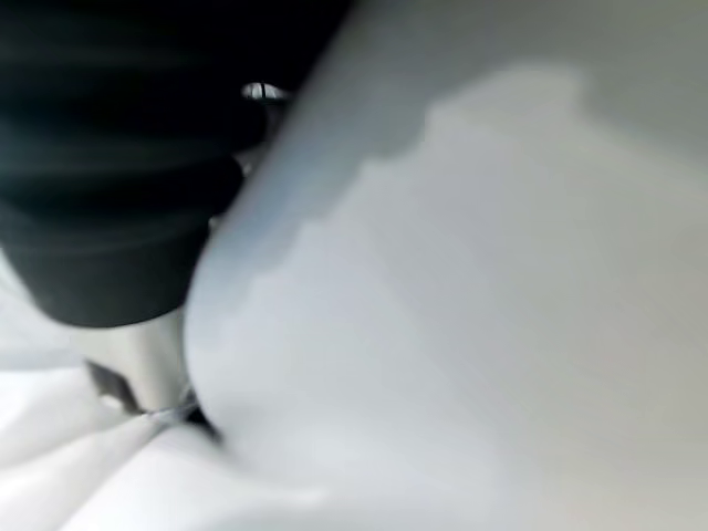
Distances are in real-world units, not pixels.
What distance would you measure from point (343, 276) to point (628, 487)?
3.42 inches

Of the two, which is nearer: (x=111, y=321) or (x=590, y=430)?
(x=590, y=430)

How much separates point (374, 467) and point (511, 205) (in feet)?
0.283

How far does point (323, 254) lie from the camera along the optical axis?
0.093 meters

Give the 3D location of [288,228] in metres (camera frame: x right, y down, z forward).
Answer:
(-0.016, -0.014, 0.095)

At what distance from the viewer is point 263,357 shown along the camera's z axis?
10.8 centimetres

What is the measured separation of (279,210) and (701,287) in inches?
3.90

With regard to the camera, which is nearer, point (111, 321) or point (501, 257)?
point (501, 257)

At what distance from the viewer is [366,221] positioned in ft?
0.288

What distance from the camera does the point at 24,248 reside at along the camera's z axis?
9.8cm

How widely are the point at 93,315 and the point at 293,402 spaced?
70 mm

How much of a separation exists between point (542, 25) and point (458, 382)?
0.082m

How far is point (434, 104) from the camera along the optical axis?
7.8cm

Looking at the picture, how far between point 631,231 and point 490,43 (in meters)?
0.049

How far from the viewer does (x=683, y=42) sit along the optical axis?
6.1 centimetres

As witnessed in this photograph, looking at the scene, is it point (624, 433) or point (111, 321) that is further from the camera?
point (111, 321)

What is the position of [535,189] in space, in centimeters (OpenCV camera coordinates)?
(4.3, -2.0, 7.5)

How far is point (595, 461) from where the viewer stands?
0.264 feet

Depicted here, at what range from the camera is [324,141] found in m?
0.088

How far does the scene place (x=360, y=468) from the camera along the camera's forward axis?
107 millimetres

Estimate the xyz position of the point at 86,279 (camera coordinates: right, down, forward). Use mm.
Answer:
(-84, 0, 108)
